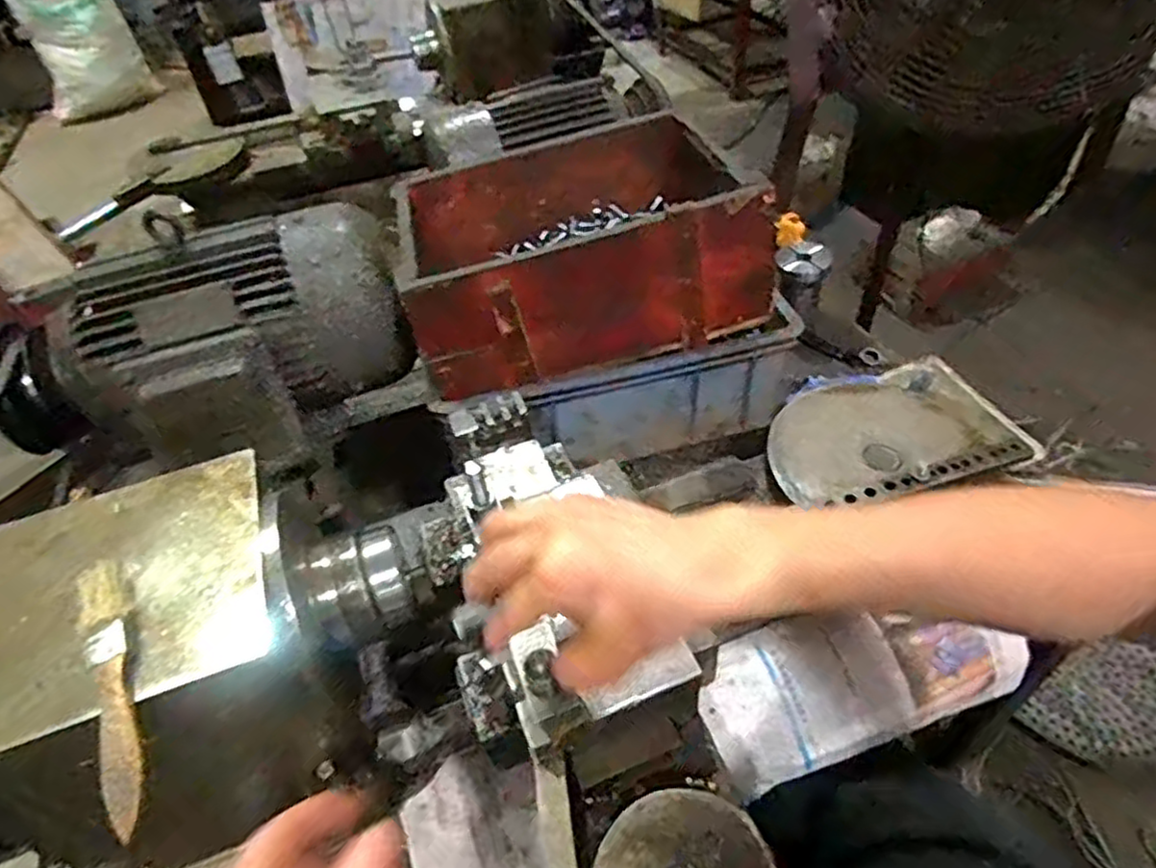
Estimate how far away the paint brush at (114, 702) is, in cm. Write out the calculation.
Edge pixels: (101, 560), (123, 845)
True size parallel to the image plane ≈ 14.0 cm
Size in the image = √((123 - 101)² + (845 - 560)²) = 286 px
Focal length ≈ 700 px
Distance from the camera = focal length × true size / size in the image = 700 × 14.0 / 286 = 34.3 cm
